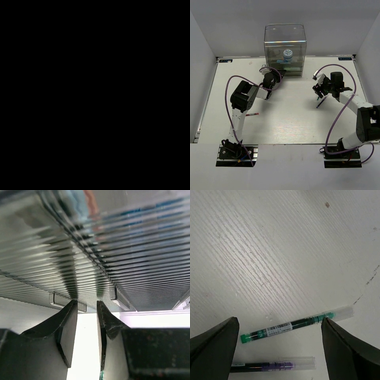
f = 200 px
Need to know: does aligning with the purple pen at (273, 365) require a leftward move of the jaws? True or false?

true

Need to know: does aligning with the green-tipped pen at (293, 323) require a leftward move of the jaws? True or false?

false

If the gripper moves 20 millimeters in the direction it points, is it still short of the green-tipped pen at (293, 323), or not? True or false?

true

